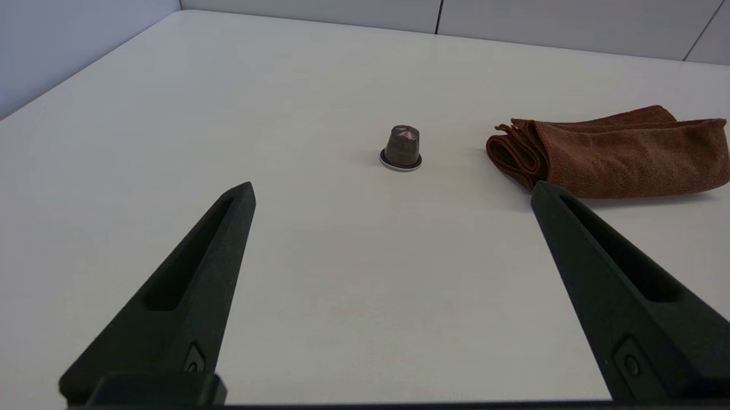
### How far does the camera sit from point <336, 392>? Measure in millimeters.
Estimated at 172 mm.

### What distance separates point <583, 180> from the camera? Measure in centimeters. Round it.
Somewhere near 27 cm.

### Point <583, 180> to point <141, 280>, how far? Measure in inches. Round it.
Somewhere around 12 in.

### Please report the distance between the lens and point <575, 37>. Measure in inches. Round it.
The depth is 23 in.

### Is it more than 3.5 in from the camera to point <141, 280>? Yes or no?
Yes.

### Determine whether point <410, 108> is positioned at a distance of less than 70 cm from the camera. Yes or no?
Yes.

